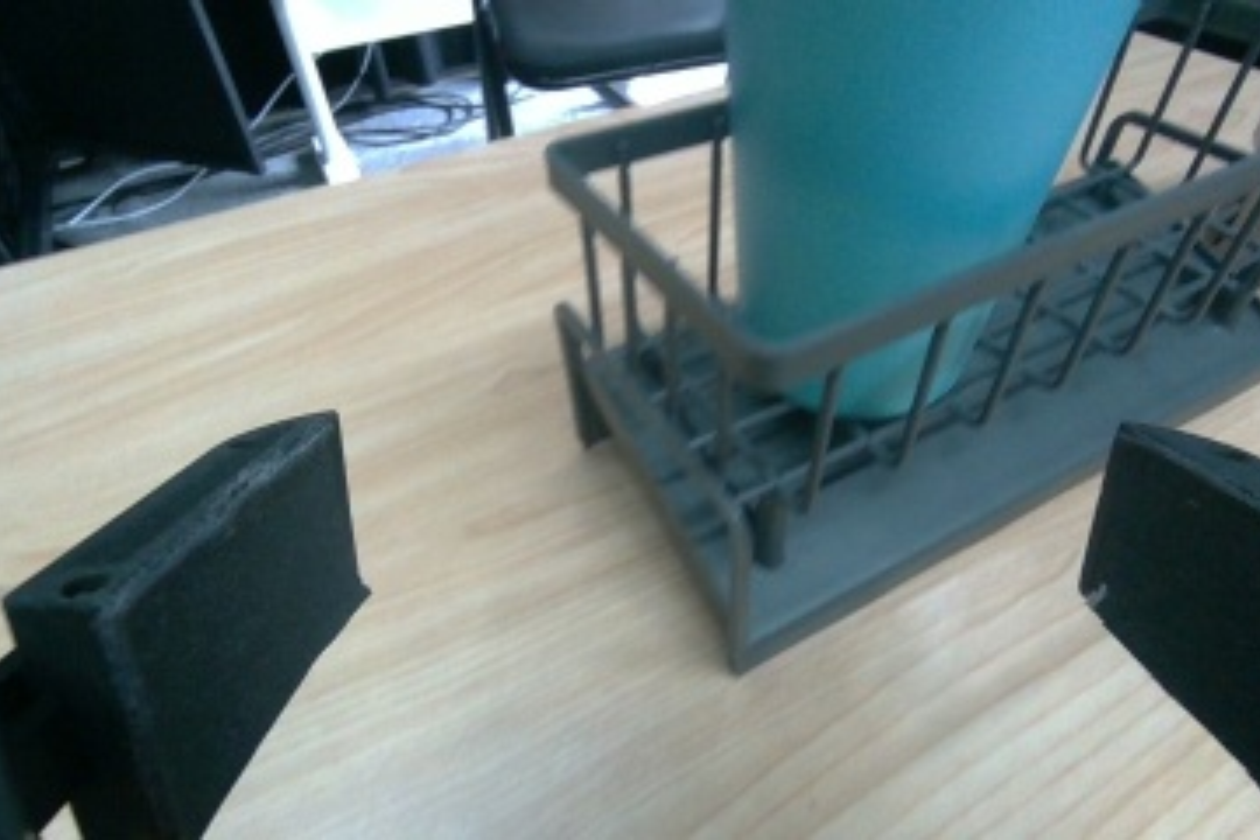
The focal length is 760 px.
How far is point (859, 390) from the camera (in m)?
0.182
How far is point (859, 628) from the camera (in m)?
0.201
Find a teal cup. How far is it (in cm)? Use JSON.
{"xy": [911, 99], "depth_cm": 12.7}
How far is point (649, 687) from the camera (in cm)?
19.1
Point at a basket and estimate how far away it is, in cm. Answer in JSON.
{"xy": [799, 544], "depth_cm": 19.7}
